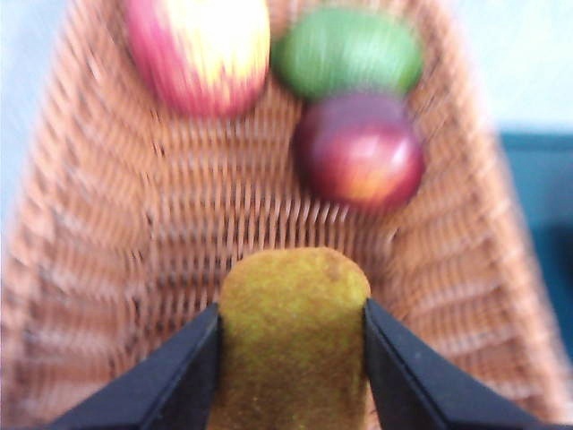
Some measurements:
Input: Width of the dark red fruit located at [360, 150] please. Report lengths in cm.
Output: about 5.7cm
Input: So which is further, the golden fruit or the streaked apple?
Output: the streaked apple
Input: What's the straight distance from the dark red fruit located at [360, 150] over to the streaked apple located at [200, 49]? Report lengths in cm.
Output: about 8.4cm
